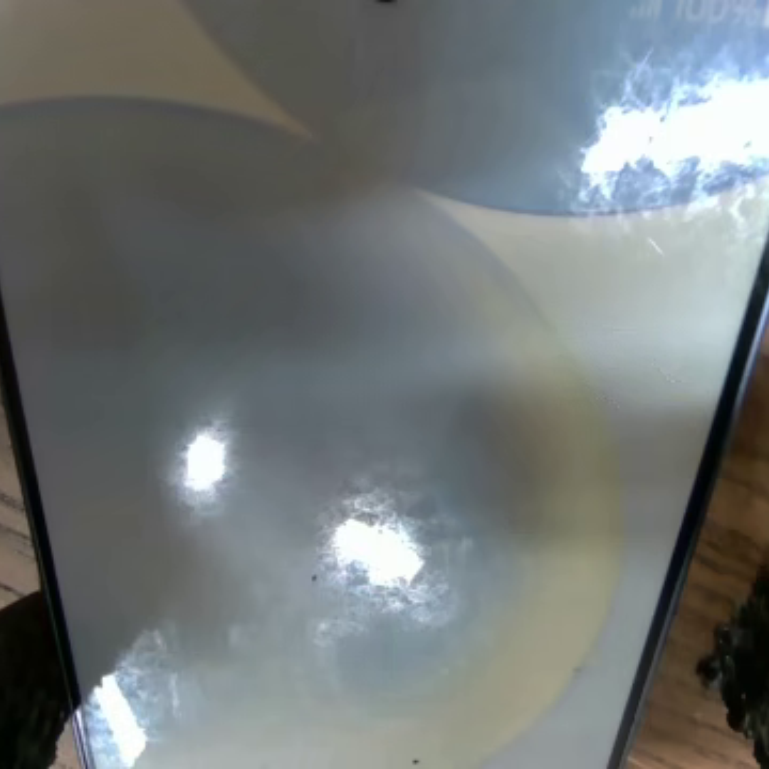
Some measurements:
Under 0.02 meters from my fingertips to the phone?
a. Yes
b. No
b
